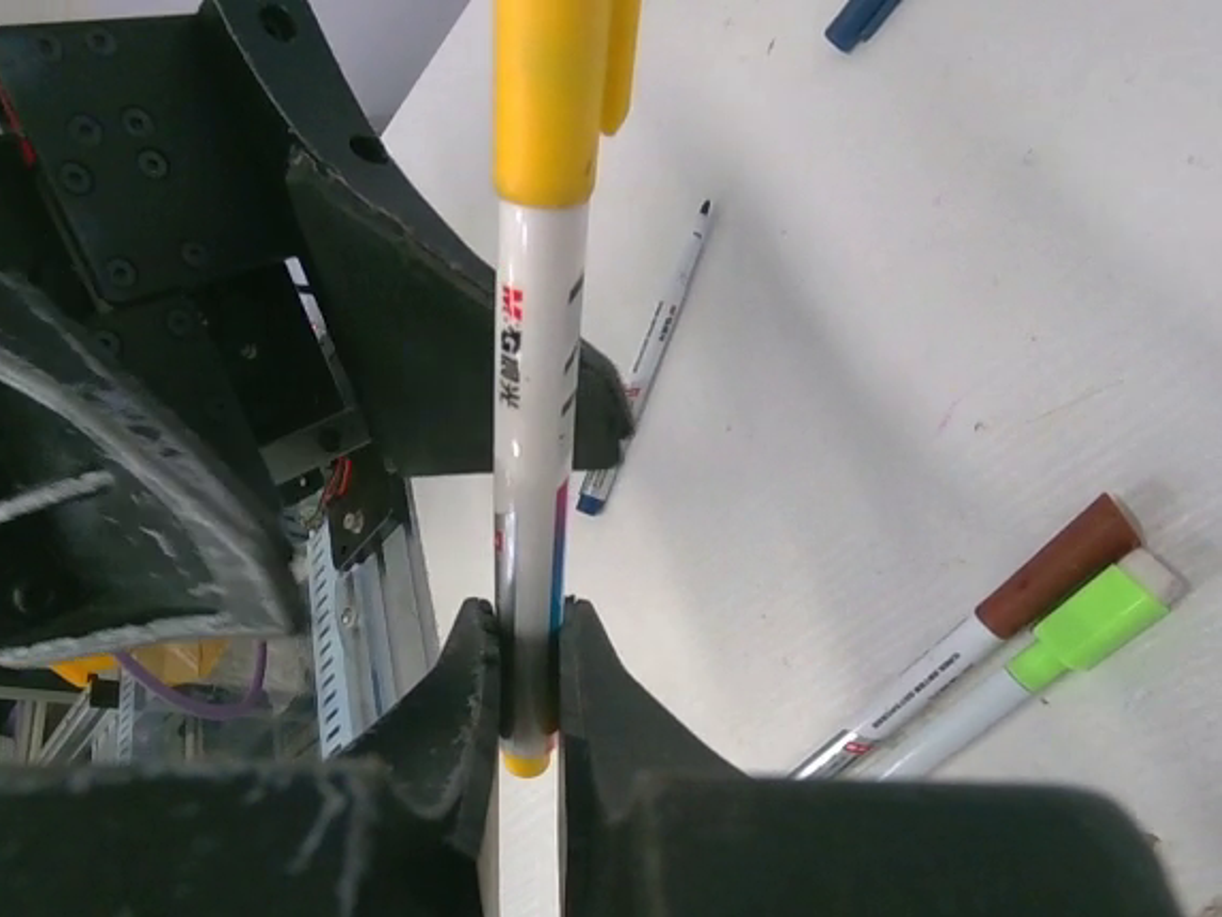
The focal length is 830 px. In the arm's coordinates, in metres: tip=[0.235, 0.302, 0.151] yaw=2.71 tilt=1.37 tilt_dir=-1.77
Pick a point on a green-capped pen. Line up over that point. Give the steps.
Green-capped pen: pixel (1095, 619)
Spot straight below the gripper: (534, 616)
Gap right in the picture ≈ 0.056 m
Gap up in the picture ≈ 0.010 m
Picture right, in the arm's axes = (cos(yaw), sin(yaw)) = (cos(2.71), sin(2.71)) = (-0.908, 0.418)
Picture up, in the arm's axes = (-sin(yaw), cos(yaw)) = (-0.418, -0.908)
Move = gap right · picture right + gap up · picture up = 0.056 · (-0.908, 0.418) + 0.010 · (-0.418, -0.908) = (-0.055, 0.014) m
Goal = tip + move = (0.235, 0.302) + (-0.055, 0.014) = (0.180, 0.316) m
Distance to move = √((-0.055)² + 0.014²) = 0.057 m
Lined up before moving (within 0.02 m)? 0.057 ≥ 0.02, so no
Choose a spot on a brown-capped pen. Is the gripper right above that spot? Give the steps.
Brown-capped pen: pixel (1063, 559)
Spot straight below the gripper: (534, 616)
Gap right in the picture ≈ 0.052 m
Gap up in the picture ≈ 0.026 m
Picture right, in the arm's axes = (cos(yaw), sin(yaw)) = (cos(2.71), sin(2.71)) = (-0.908, 0.418)
Picture up, in the arm's axes = (-sin(yaw), cos(yaw)) = (-0.418, -0.908)
Move = gap right · picture right + gap up · picture up = 0.052 · (-0.908, 0.418) + 0.026 · (-0.418, -0.908) = (-0.058, -0.002) m
Goal = tip + move = (0.235, 0.302) + (-0.058, -0.002) = (0.177, 0.300) m
Distance to move = √((-0.058)² + (-0.002)²) = 0.058 m
Lined up (within 0.02 m)? 0.058 ≥ 0.02, so no
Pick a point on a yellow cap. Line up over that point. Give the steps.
Yellow cap: pixel (551, 97)
Spot straight below the gripper: (534, 616)
Gap right in the picture ≈ 0.067 m
Gap up in the picture ≈ 0.026 m
Picture right, in the arm's axes = (cos(yaw), sin(yaw)) = (cos(2.71), sin(2.71)) = (-0.908, 0.418)
Picture up, in the arm's axes = (-sin(yaw), cos(yaw)) = (-0.418, -0.908)
Move = gap right · picture right + gap up · picture up = 0.067 · (-0.908, 0.418) + 0.026 · (-0.418, -0.908) = (-0.072, 0.004) m
Goal = tip + move = (0.235, 0.302) + (-0.072, 0.004) = (0.163, 0.306) m
Distance to move = √((-0.072)² + 0.004²) = 0.072 m
Lined up before moving (within 0.02 m)? 0.072 ≥ 0.02, so no
